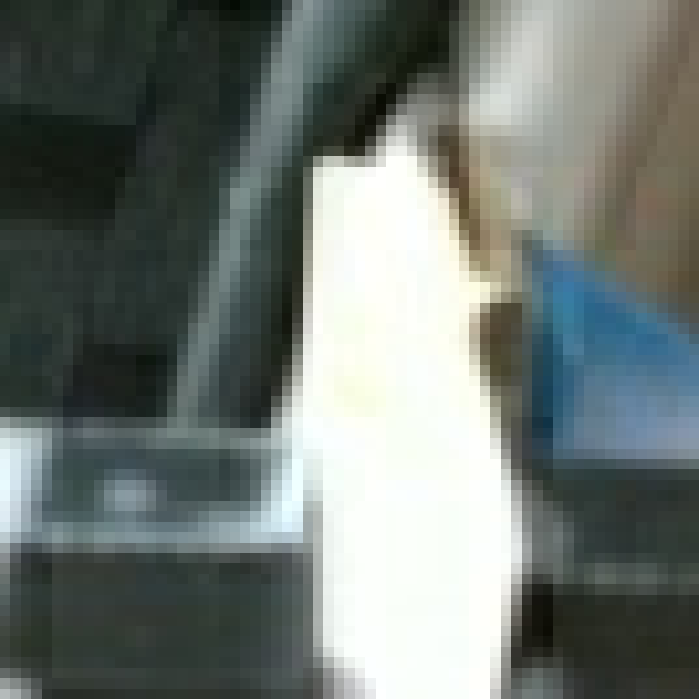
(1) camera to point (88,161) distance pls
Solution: 37.4 centimetres.
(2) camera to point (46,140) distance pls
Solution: 36.9 centimetres.
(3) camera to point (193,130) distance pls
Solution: 37.7 centimetres.
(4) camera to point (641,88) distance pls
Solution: 23.6 centimetres.
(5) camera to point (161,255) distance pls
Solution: 39.4 centimetres.
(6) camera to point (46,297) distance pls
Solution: 39.3 centimetres.
